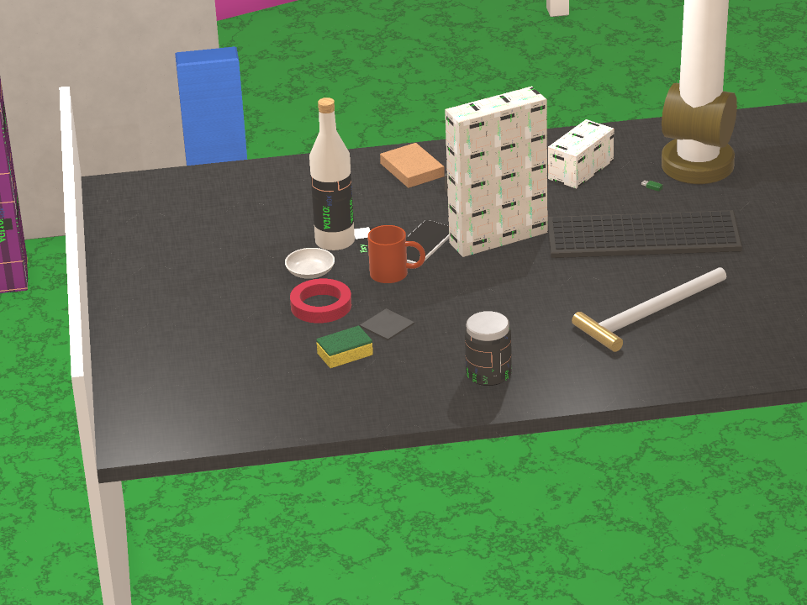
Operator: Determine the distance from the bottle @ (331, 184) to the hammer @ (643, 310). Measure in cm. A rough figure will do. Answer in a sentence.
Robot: The vector from the bottle @ (331, 184) to the hammer @ (643, 310) has a length of 64cm.
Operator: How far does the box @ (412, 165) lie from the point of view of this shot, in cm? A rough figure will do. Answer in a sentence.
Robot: The box @ (412, 165) sits 478cm from the camera.
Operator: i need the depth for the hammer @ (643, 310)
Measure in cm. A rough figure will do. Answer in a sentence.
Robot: Measured from the camera, the hammer @ (643, 310) is 432cm away.
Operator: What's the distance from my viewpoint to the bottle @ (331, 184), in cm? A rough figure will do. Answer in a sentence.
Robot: The bottle @ (331, 184) lies at roughly 449cm from the camera.
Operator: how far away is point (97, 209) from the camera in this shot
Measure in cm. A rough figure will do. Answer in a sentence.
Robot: Point (97, 209) is at a depth of 473cm.
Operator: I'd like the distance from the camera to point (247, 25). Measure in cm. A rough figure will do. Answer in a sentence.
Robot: From the lens, point (247, 25) is about 728cm away.
